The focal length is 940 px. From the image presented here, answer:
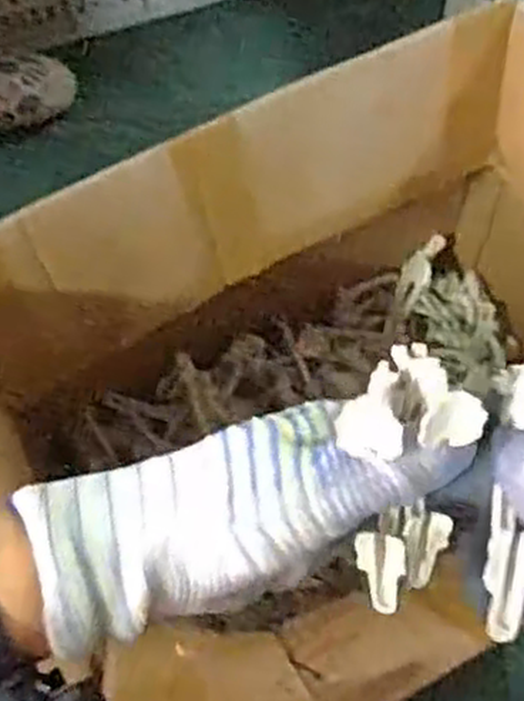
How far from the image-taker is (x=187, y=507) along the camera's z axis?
12.13 inches

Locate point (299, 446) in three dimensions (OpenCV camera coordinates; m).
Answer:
(0.012, 0.031, 0.318)

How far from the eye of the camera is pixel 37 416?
63.3 centimetres

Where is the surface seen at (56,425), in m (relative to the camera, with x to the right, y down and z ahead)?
(-0.145, 0.051, 0.664)

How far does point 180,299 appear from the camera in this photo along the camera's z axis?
2.019 feet

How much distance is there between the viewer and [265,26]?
1064 millimetres

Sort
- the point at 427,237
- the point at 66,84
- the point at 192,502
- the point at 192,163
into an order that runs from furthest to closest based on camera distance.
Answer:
the point at 66,84 → the point at 427,237 → the point at 192,163 → the point at 192,502

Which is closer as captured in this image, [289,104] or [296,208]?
[289,104]

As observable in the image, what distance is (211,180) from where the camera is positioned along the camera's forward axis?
21.07 inches

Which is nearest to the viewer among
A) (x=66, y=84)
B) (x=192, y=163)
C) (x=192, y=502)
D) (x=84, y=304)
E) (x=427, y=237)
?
(x=192, y=502)

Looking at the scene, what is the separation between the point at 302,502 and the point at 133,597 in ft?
0.205

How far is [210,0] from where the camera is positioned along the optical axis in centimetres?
101.0

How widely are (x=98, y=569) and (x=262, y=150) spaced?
0.988ft

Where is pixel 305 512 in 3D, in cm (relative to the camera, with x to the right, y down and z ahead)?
(1.4, 5.0, 30.3)

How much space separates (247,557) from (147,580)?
0.033m

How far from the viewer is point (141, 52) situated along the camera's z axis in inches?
39.68

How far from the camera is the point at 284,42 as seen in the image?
1.087 m

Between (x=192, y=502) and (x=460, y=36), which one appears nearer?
(x=192, y=502)

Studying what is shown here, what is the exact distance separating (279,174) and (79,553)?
12.42 inches

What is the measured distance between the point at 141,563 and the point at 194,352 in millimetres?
432

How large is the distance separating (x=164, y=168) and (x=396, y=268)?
1.068 ft

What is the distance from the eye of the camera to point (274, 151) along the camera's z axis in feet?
1.782

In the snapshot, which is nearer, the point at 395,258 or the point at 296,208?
the point at 296,208
